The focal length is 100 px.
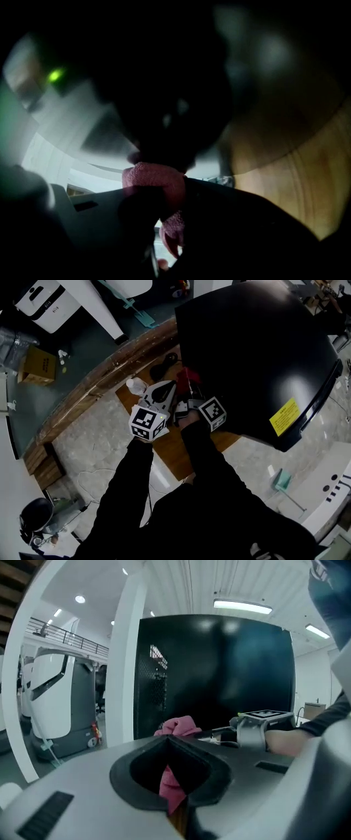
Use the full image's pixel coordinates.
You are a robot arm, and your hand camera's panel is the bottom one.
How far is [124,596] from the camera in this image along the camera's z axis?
75.6 cm

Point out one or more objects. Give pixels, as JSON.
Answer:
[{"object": "pink cloth", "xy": [177, 727]}]

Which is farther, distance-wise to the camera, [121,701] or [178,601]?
[178,601]

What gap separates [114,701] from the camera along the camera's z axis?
3.036 feet

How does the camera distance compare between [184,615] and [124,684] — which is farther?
[124,684]

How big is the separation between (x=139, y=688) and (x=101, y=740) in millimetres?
1344

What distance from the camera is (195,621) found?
0.571ft

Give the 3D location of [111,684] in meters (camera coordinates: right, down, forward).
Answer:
(-0.660, -0.146, 0.910)

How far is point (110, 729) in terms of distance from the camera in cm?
98.7

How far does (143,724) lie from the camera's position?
0.733ft

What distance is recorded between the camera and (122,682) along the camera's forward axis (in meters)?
0.879

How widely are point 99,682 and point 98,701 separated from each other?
401 mm

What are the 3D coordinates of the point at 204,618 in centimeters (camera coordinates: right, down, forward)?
(6.7, -16.9, 17.0)

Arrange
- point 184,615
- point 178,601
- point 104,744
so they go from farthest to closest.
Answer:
point 178,601 > point 104,744 > point 184,615

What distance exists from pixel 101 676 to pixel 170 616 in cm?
208.4

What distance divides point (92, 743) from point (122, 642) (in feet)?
3.947

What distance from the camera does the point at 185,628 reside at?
7.13 inches

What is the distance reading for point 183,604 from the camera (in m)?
1.680
